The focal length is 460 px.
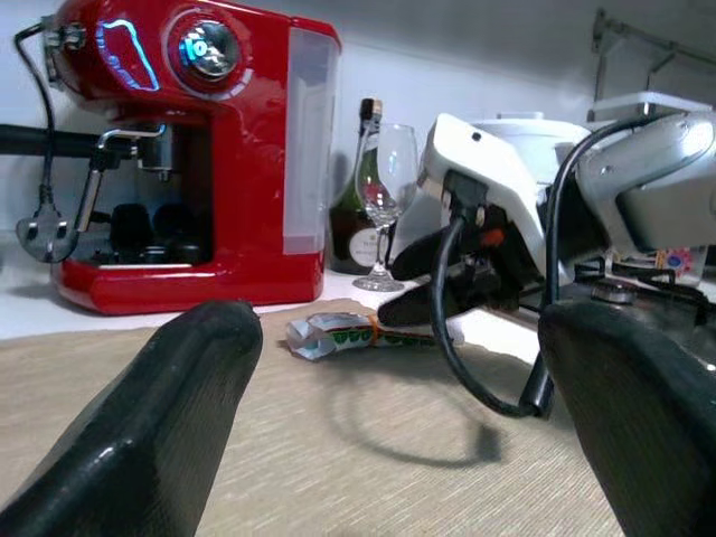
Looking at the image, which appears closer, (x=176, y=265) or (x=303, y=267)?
(x=176, y=265)

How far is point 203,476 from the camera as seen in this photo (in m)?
0.075

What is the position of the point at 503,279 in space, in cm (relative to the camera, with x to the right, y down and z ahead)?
(8.2, 0.5, 27.0)

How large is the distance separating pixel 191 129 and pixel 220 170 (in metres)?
0.073

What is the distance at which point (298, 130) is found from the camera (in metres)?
0.437

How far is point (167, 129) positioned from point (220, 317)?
41.1 cm

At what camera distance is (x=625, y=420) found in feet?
0.235

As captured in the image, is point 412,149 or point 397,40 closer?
point 412,149

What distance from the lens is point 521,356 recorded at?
35.7cm

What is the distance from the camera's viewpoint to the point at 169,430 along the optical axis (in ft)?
0.200

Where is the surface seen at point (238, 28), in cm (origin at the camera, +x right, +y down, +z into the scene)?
(-11.1, -20.9, 38.4)

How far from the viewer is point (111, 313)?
38.4 centimetres

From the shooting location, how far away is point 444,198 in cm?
23.6

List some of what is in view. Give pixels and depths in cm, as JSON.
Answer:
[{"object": "red coffee machine", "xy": [191, 145], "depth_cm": 46.1}]

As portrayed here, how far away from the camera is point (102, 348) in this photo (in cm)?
30.8

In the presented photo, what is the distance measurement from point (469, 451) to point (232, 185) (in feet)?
1.028

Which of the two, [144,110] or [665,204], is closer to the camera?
[665,204]

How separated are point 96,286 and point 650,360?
410mm
